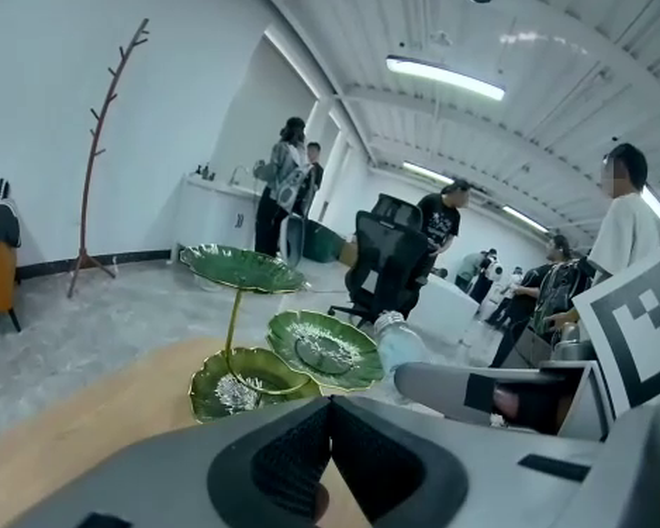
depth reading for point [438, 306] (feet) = 8.1
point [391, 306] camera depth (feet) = 4.4
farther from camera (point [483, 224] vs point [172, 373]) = point [483, 224]
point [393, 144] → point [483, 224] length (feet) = 8.9
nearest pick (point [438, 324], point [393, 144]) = point [438, 324]
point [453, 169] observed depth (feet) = 13.0
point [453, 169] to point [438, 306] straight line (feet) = 10.4
